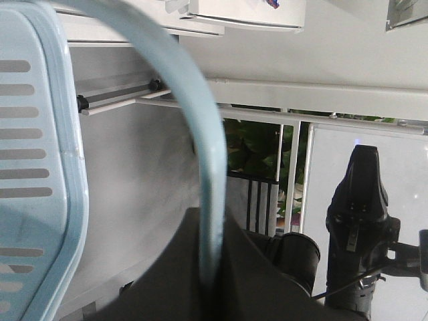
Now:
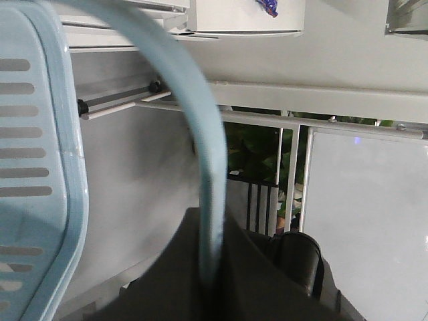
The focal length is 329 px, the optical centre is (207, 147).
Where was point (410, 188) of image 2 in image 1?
[412, 184]
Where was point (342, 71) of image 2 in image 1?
[343, 68]
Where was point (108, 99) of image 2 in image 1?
[108, 96]
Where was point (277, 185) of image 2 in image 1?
[277, 182]
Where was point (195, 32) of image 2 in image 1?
[197, 16]
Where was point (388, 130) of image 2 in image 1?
[389, 125]
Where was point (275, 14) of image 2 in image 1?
[277, 5]
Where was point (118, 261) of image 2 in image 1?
[116, 260]
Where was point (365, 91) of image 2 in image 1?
[366, 89]
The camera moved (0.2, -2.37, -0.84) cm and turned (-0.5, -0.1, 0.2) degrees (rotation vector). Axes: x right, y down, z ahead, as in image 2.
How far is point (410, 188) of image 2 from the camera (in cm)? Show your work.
Same point in image 1: (412, 184)
Lens distortion: small
Corrected for the turn = (412, 184) rotated by (0.5, 0.1, -0.2) degrees = (413, 180)
Parallax in y = 180 - 188 = -8 px, too small to triangulate
Depth ~ 105.2 cm
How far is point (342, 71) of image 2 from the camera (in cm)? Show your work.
Same point in image 1: (343, 68)
Lens distortion: small
Corrected for the turn = (343, 68) rotated by (0.5, 0.1, -0.2) degrees = (344, 64)
Parallax in y = 64 - 71 = -7 px, too small to triangulate
Depth ~ 135.3 cm
